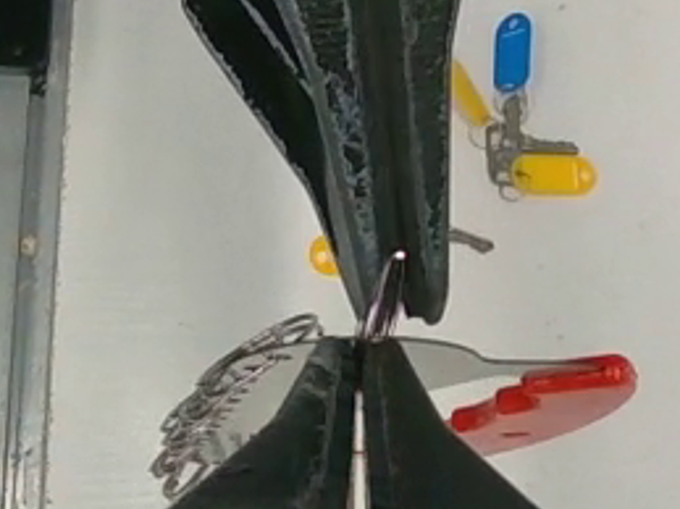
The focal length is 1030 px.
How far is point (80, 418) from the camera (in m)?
0.475
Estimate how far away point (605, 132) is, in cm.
56.9
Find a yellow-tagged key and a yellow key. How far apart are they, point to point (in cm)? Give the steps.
Yellow-tagged key: at (539, 177), depth ≈ 54.7 cm
Yellow key: at (476, 114), depth ≈ 55.3 cm
Offset across the image ≈ 4.8 cm
Depth offset = 55.3 - 54.7 = 0.6 cm
Total distance = √(offset across the image² + depth offset²) = √(4.8² + 0.6²) = 4.8 cm
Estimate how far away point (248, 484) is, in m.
0.091
